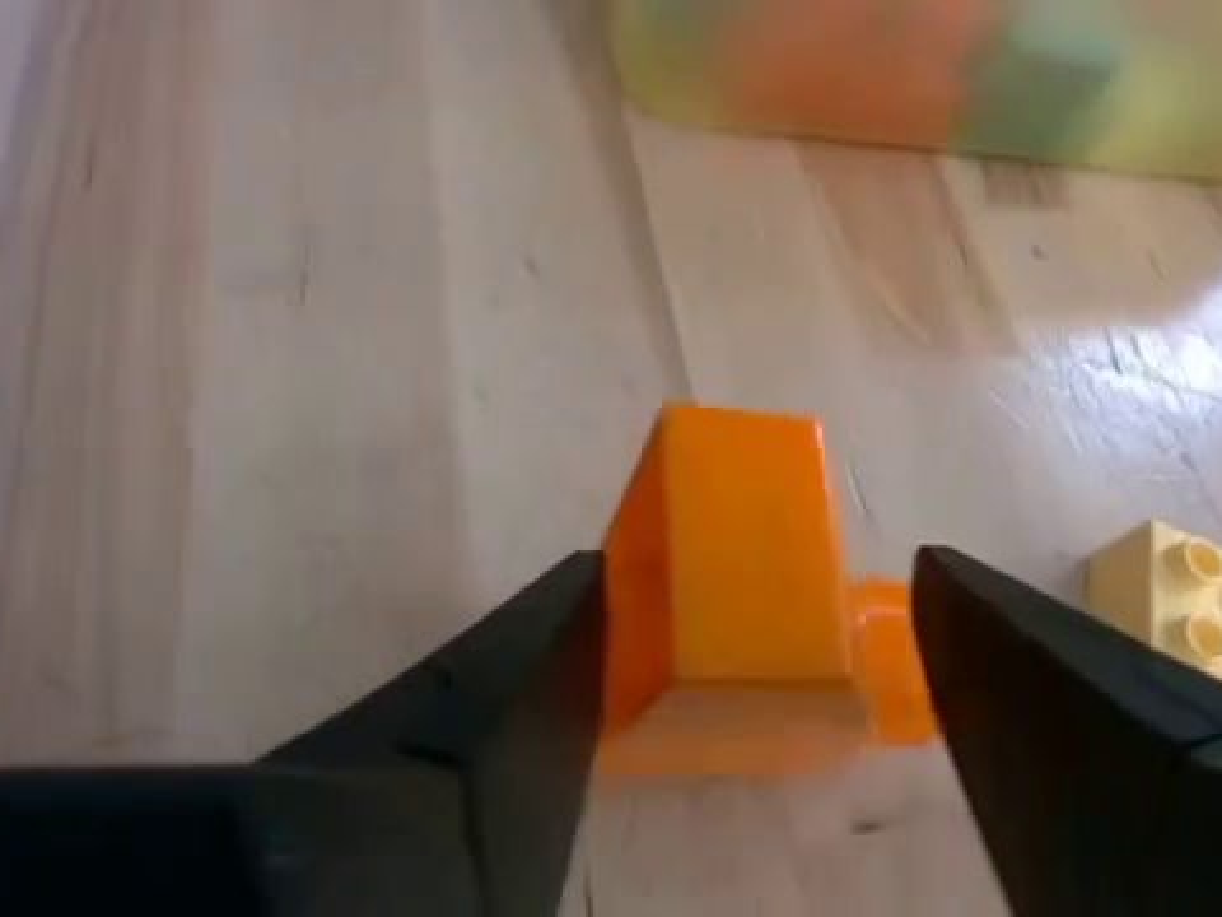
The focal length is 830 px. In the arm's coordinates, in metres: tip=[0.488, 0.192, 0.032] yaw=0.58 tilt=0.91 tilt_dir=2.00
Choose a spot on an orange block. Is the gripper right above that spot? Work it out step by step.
Orange block: at (724, 566)
Going straight down, the gripper lands at: (778, 593)
Offset right in the image ≈ -0.012 m
Offset up in the image ≈ -0.006 m, ignoring height (the point only appears above the landing spot because of the viewpoint)
Image right, in the arm's axes = (cos(yaw), sin(yaw)) = (cos(0.58), sin(0.58)) = (0.836, 0.548)
Image up, in the arm's axes = (-sin(yaw), cos(yaw)) = (-0.548, 0.836)
Move = offset right * image right + offset up * image up = -0.012 * (0.836, 0.548) + (-0.006) * (-0.548, 0.836) = (-0.007, -0.012) m
Goal = tip + move = (0.488, 0.192) + (-0.007, -0.012) = (0.481, 0.180) m
Length of the move = sqrt((-0.007)^2 + (-0.012)^2) = 0.014 m
Lined up (within 0.02 m)? 0.014 < 0.02, so yes
